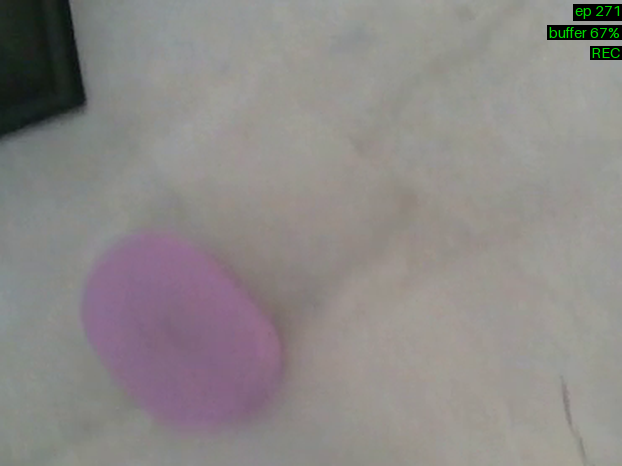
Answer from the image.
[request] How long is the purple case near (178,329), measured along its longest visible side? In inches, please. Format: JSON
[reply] {"result_in": 2.4}
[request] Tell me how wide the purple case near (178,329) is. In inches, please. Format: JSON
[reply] {"result_in": 1.6}
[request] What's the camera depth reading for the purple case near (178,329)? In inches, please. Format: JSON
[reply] {"result_in": 6.9}
